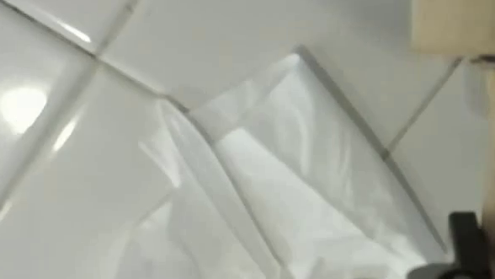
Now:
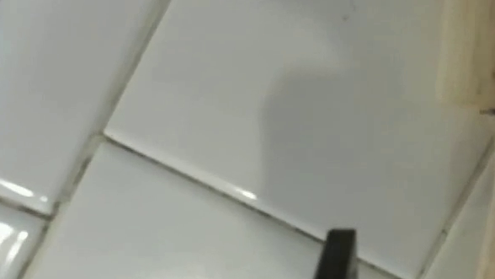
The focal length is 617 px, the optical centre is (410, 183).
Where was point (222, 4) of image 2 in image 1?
out of view
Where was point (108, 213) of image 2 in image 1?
out of view
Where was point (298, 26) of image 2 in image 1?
out of view
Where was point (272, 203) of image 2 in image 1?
out of view
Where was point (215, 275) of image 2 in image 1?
out of view
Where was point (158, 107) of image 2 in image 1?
out of view
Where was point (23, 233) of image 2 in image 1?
out of view
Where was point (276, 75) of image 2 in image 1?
out of view
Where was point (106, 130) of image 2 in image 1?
out of view
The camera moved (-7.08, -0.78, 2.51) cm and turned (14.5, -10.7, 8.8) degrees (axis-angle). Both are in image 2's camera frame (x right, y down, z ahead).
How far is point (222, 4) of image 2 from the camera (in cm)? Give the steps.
In image 1: out of view, so can't triangulate
Estimated depth: about 18.7 cm
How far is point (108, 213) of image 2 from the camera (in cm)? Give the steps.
In image 1: out of view, so can't triangulate
Estimated depth: about 19.0 cm
